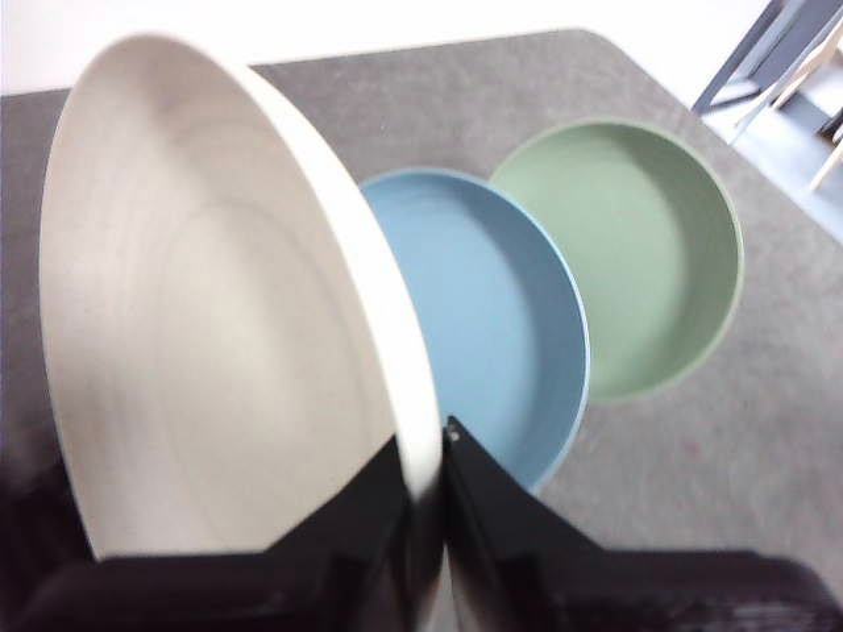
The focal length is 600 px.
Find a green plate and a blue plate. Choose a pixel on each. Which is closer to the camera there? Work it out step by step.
Green plate: pixel (639, 217), depth ≈ 41.2 cm
Blue plate: pixel (493, 290), depth ≈ 32.6 cm
Compare the depths: 32.6 < 41.2
Closer to the camera: blue plate
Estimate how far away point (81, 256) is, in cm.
21.2
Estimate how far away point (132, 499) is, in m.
0.215
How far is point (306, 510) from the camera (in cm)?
17.2
